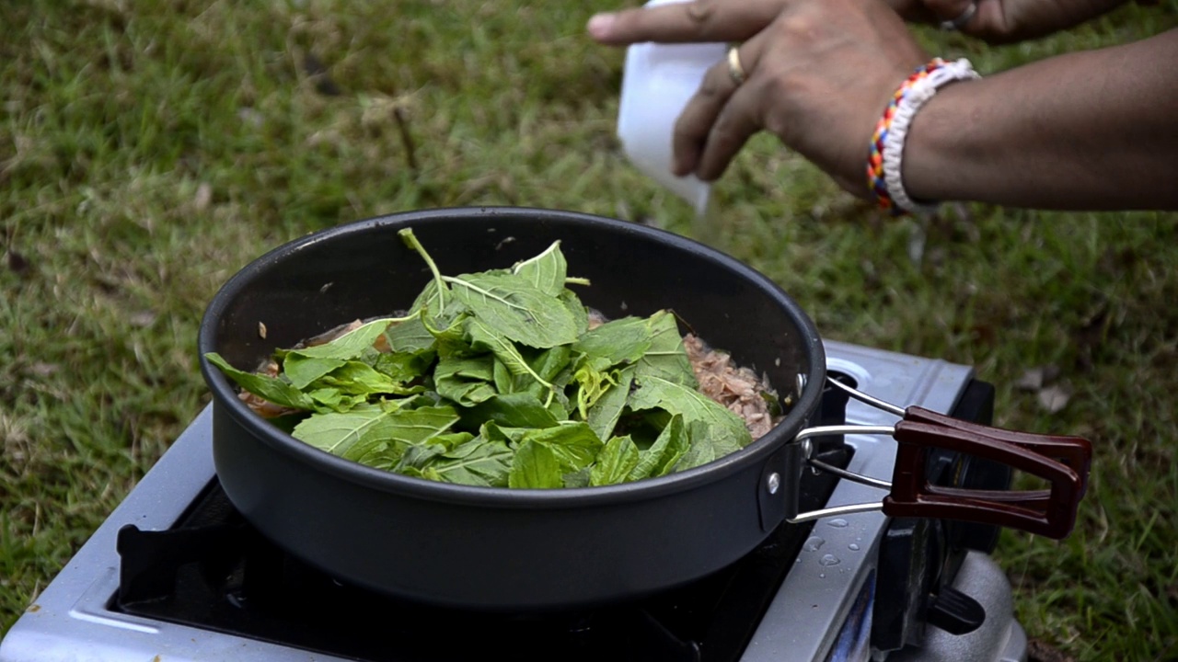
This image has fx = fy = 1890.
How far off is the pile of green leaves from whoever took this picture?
650 mm.

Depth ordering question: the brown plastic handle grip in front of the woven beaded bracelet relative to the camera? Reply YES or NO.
YES.

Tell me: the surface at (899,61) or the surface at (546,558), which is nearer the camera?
The surface at (546,558).

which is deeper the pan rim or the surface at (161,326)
The surface at (161,326).

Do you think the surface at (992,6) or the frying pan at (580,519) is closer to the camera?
The frying pan at (580,519).

